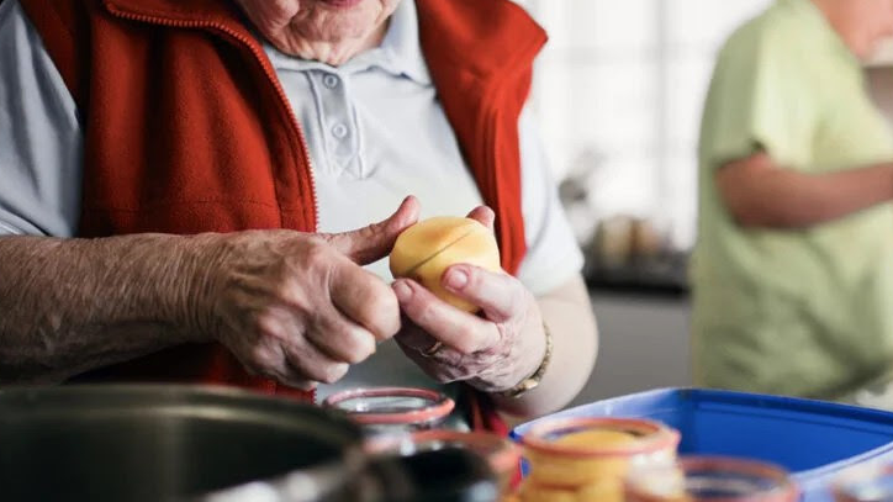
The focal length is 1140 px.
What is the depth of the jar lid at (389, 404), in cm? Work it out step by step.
Edges: (323, 404), (454, 407)
Actual size ~ 8.3 cm
Size in the image = sqrt((454 - 323)**2 + (407 - 404)**2) = 131 px
Distance from the camera = focal length * actual size / size in the image = 1140 * 8.3 / 131 = 72.2 cm
